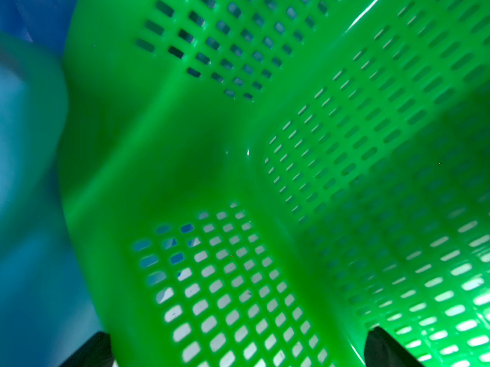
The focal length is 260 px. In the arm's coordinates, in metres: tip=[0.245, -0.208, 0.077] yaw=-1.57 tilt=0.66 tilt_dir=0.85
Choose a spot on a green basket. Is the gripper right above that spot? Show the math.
Green basket: at (330, 155)
Going straight down, the gripper lands at: (295, 277)
Offset right in the picture ≈ 0.019 m
Offset up in the picture ≈ 0.068 m
Picture right, in the arm's axes = (cos(yaw), sin(yaw)) = (cos(-1.57), sin(-1.57)) = (0.001, -1.000)
Picture up, in the arm's axes = (-sin(yaw), cos(yaw)) = (1.000, 0.001)
Move = offset right * picture right + offset up * picture up = 0.019 * (0.001, -1.000) + 0.068 * (1.000, 0.001) = (0.068, -0.019) m
Goal = tip + move = (0.245, -0.208) + (0.068, -0.019) = (0.313, -0.227) m
Length of the move = sqrt(0.068^2 + (-0.019)^2) = 0.071 m
Lined up (within 0.02 m)? 0.071 >= 0.02, so no
